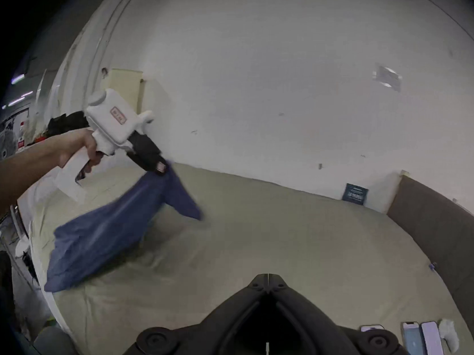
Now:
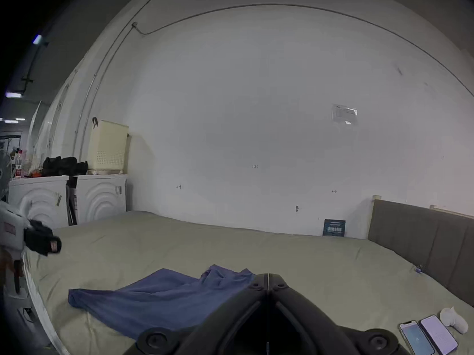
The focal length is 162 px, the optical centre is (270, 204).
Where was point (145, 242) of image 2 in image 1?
hidden
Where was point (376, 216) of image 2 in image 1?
[401, 194]
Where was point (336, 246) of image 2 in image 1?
[354, 218]
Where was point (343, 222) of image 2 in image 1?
[365, 191]
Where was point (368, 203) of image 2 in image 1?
[394, 177]
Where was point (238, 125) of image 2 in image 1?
[264, 69]
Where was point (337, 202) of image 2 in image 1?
[363, 168]
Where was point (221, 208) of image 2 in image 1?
[239, 156]
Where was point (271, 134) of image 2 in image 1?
[301, 82]
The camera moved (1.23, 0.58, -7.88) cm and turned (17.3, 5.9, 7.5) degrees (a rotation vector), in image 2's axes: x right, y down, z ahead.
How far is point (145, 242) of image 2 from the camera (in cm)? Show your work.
Same point in image 1: hidden, so can't triangulate
Depth ≈ 63.4 cm
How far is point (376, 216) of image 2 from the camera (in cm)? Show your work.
Same point in image 1: (401, 194)
Lens distortion: too large to triangulate
Depth ≈ 100.0 cm
